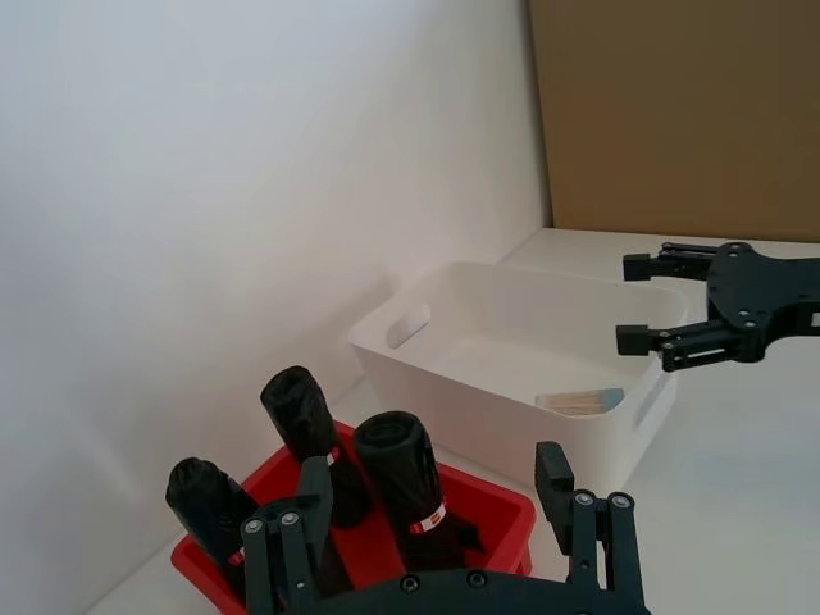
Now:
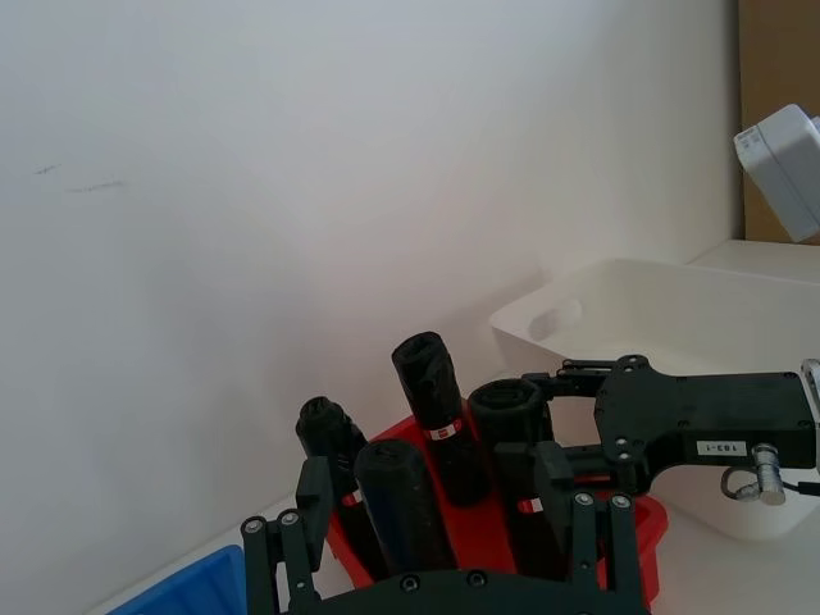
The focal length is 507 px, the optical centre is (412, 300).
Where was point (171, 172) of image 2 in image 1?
out of view
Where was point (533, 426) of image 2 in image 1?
[417, 455]
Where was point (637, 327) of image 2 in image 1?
[479, 322]
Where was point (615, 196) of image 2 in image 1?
[447, 199]
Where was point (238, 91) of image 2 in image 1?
[32, 114]
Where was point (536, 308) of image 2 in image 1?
[389, 317]
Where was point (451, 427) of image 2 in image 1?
[329, 457]
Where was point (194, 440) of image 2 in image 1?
[24, 528]
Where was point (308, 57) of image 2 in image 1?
[118, 72]
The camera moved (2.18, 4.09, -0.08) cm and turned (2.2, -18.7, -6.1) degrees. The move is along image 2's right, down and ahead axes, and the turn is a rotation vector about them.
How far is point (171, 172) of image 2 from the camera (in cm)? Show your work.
Same point in image 1: out of view, so can't triangulate
Estimated depth: about 43.5 cm
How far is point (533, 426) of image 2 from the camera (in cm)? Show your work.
Same point in image 1: (417, 455)
Lens distortion: small
Corrected for the turn = (417, 455) rotated by (-2.2, 18.7, 6.1) degrees = (571, 495)
Disparity in y = 495 - 426 = 69 px
Pixels from centre = 495 - 300 = 195 px
Depth = (focal length * move down - pixels from centre * move ahead) / disparity = (507 * 4.09 - 195 * (-0.08)) / 69 = (2073.63 - (-15.6)) / 69 = 2089.23 / 69 = 30.3 cm
